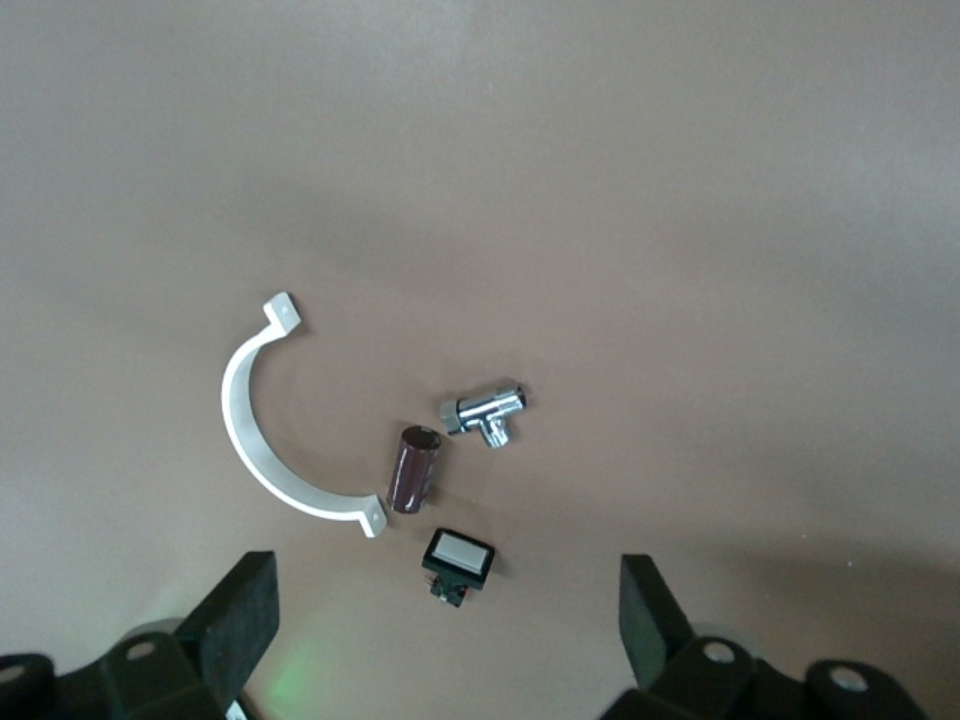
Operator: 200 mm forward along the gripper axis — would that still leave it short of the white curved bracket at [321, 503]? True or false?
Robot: True
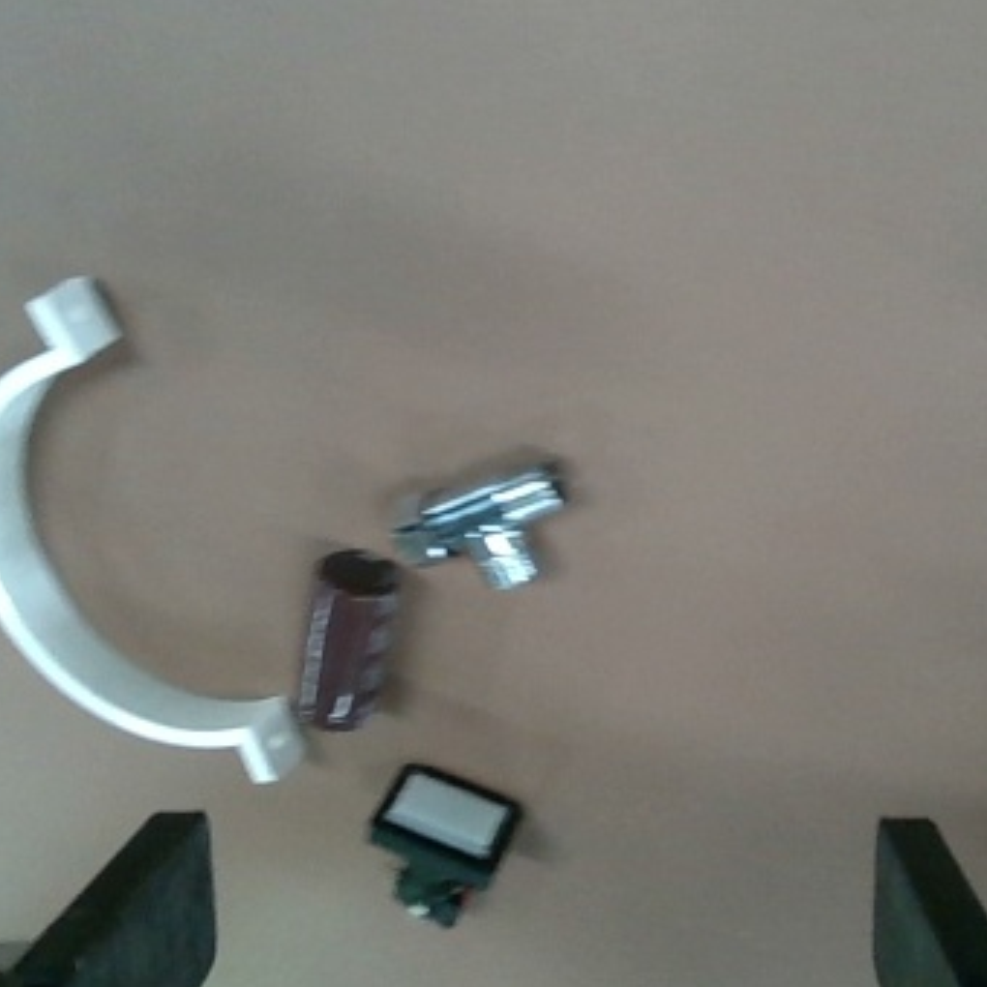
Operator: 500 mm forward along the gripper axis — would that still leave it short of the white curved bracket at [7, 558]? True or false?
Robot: False
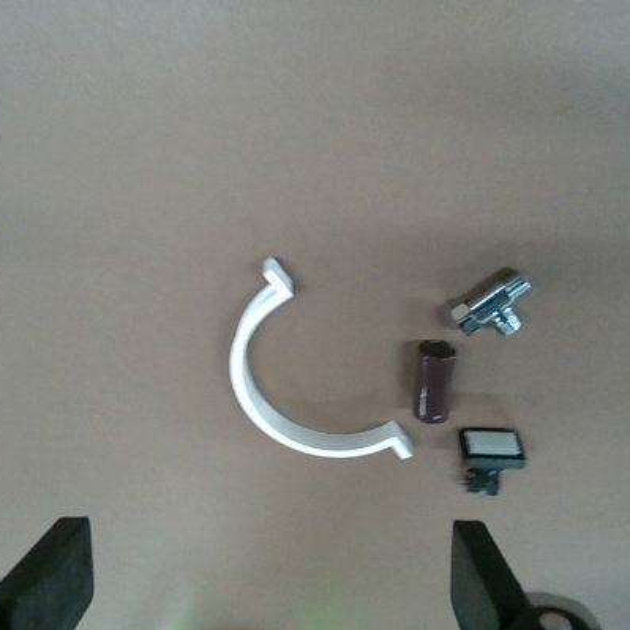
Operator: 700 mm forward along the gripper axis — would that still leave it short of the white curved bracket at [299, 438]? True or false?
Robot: False
